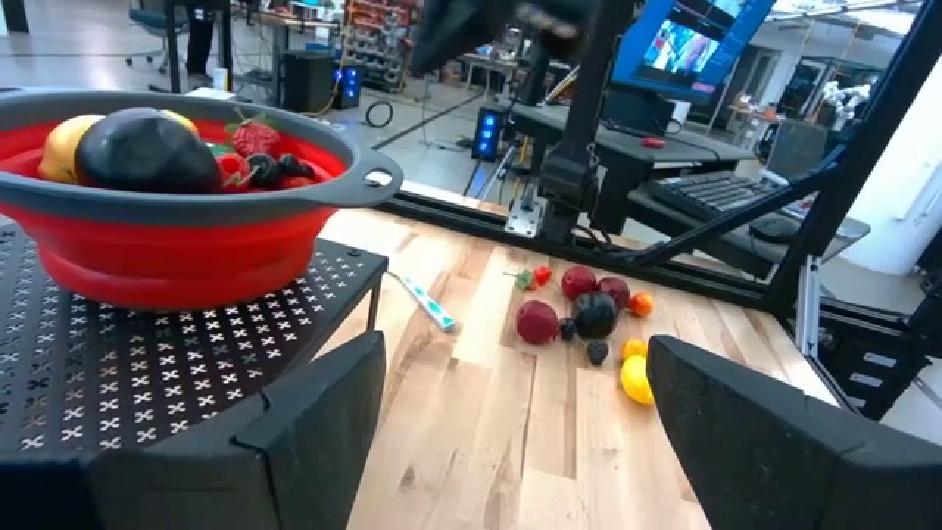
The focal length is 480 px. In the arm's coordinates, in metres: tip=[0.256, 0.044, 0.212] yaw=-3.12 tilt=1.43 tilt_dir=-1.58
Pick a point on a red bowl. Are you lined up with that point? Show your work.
Red bowl: pixel (149, 251)
Where the gripper would land if lowered straight down: below the picture
Error right in the picture ≈ -0.139 m
Error up in the picture ≈ 0.089 m
Picture right, in the arm's axes = (cos(yaw), sin(yaw)) = (cos(-3.12), sin(-3.12)) = (-1.000, -0.022)
Picture up, in the arm's axes = (-sin(yaw), cos(yaw)) = (0.022, -1.000)
Move = error right × picture right + error up × picture up = -0.139 × (-1.000, -0.022) + 0.089 × (0.022, -1.000) = (0.141, -0.086) m
Target = tip + move = (0.256, 0.044) + (0.141, -0.086) = (0.397, -0.042) m
Length of the move = √(0.141² + (-0.086)²) = 0.165 m
Lined up (within 0.02 m)? 0.165 ≥ 0.02, so no
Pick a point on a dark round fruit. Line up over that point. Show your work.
Dark round fruit: pixel (142, 153)
Where the gripper would land if lowered straight down: below the picture
Error right in the picture ≈ -0.156 m
Error up in the picture ≈ 0.118 m
Picture right, in the arm's axes = (cos(yaw), sin(yaw)) = (cos(-3.12), sin(-3.12)) = (-1.000, -0.022)
Picture up, in the arm's axes = (-sin(yaw), cos(yaw)) = (0.022, -1.000)
Move = error right × picture right + error up × picture up = -0.156 × (-1.000, -0.022) + 0.118 × (0.022, -1.000) = (0.159, -0.115) m
Target = tip + move = (0.256, 0.044) + (0.159, -0.115) = (0.415, -0.071) m
Length of the move = √(0.159² + (-0.115)²) = 0.196 m
Lined up before the move (within 0.02 m)? 0.196 ≥ 0.02, so no
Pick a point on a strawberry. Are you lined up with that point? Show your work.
Strawberry: pixel (233, 167)
Where the gripper would land if lowered straight down: below the picture
Error right in the picture ≈ -0.137 m
Error up in the picture ≈ 0.164 m
Picture right, in the arm's axes = (cos(yaw), sin(yaw)) = (cos(-3.12), sin(-3.12)) = (-1.000, -0.022)
Picture up, in the arm's axes = (-sin(yaw), cos(yaw)) = (0.022, -1.000)
Move = error right × picture right + error up × picture up = -0.137 × (-1.000, -0.022) + 0.164 × (0.022, -1.000) = (0.141, -0.161) m
Target = tip + move = (0.256, 0.044) + (0.141, -0.161) = (0.397, -0.117) m
Length of the move = √(0.141² + (-0.161)²) = 0.214 m
Lined up (within 0.02 m)? 0.214 ≥ 0.02, so no
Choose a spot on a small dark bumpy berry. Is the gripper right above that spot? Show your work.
Small dark bumpy berry: pixel (599, 352)
Where the gripper would land if lowered straight down: below the picture
Error right in the picture ≈ 0.139 m
Error up in the picture ≈ 0.254 m
Picture right, in the arm's axes = (cos(yaw), sin(yaw)) = (cos(-3.12), sin(-3.12)) = (-1.000, -0.022)
Picture up, in the arm's axes = (-sin(yaw), cos(yaw)) = (0.022, -1.000)
Move = error right × picture right + error up × picture up = 0.139 × (-1.000, -0.022) + 0.254 × (0.022, -1.000) = (-0.133, -0.257) m
Target = tip + move = (0.256, 0.044) + (-0.133, -0.257) = (0.123, -0.213) m
Length of the move = √((-0.133)² + (-0.257)²) = 0.289 m
Lined up (within 0.02 m)? 0.289 ≥ 0.02, so no
